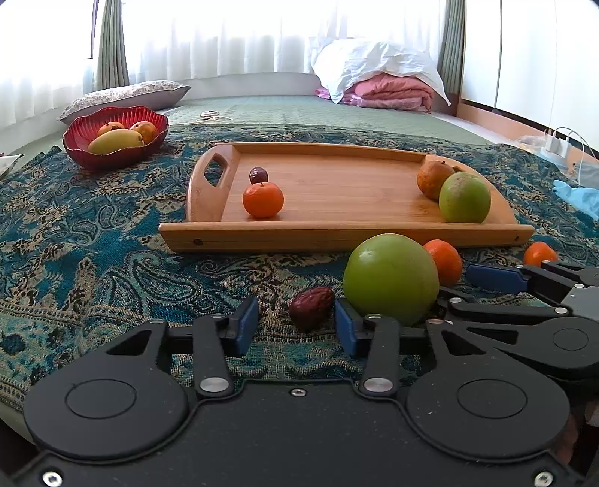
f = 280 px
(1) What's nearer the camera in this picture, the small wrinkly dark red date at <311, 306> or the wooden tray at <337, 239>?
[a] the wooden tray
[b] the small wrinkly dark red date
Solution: [b] the small wrinkly dark red date
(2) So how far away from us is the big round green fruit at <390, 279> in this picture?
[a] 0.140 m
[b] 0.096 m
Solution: [a] 0.140 m
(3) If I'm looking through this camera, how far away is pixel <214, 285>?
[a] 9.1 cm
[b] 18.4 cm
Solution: [b] 18.4 cm
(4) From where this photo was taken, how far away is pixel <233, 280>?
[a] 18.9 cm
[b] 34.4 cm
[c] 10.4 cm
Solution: [a] 18.9 cm
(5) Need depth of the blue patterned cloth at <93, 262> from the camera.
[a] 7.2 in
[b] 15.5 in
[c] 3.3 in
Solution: [a] 7.2 in
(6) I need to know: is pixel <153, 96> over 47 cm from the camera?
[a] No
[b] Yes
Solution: [b] Yes
